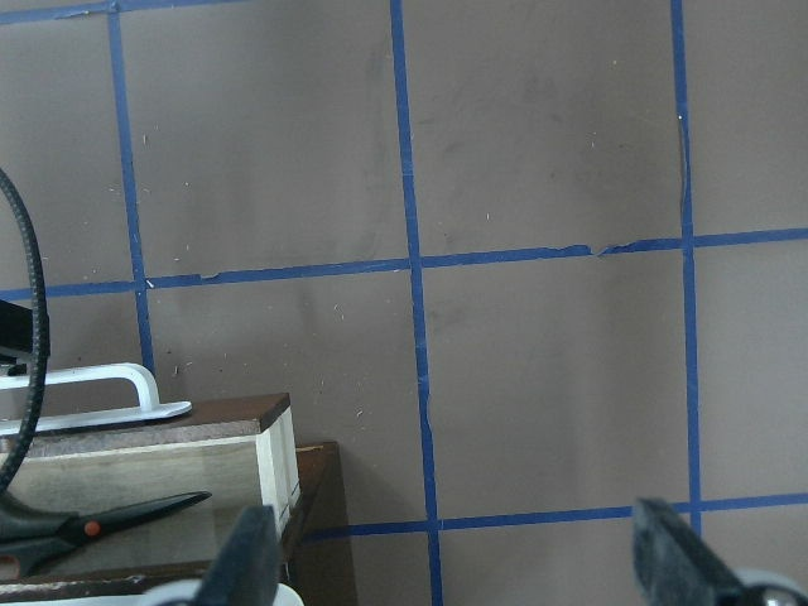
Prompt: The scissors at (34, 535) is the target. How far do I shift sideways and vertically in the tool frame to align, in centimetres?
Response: 25.0 cm left, then 11.0 cm down

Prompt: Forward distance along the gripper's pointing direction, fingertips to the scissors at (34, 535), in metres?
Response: about 0.197 m

